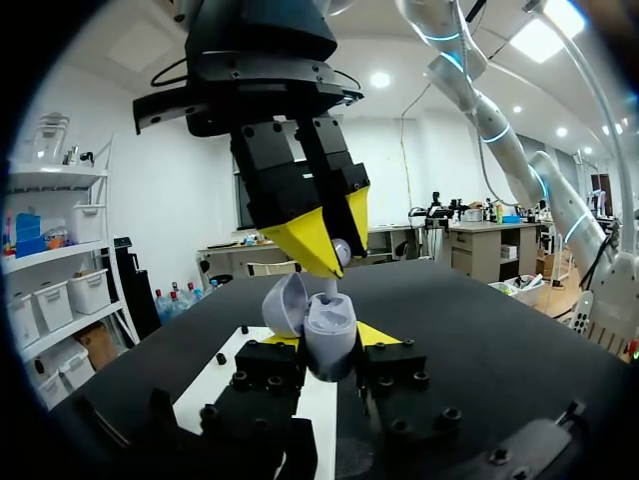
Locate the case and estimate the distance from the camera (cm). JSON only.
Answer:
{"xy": [330, 338], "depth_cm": 7.7}

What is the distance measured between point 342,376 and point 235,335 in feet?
0.83

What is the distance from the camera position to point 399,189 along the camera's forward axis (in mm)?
2736

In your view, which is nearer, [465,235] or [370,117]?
[465,235]

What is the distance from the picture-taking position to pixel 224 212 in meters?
2.89

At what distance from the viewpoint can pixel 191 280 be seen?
2076mm

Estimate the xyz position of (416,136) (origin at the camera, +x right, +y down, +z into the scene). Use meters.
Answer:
(1.307, -1.606, 2.648)

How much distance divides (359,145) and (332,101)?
299.5 cm

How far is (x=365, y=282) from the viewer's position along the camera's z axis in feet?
1.65

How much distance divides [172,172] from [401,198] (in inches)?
117.29

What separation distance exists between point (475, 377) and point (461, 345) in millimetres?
61

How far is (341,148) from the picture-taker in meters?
0.10

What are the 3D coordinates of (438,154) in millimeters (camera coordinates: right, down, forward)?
(1526, -1249, 2452)

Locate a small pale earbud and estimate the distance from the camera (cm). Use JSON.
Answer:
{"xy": [341, 253], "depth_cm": 10.1}

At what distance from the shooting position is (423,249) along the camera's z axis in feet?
7.76

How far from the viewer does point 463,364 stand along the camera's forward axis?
6.46 inches

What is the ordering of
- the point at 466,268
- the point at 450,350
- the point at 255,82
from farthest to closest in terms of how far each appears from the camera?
the point at 466,268
the point at 450,350
the point at 255,82

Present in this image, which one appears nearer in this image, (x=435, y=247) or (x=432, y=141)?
(x=435, y=247)

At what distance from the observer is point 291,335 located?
8.4 cm
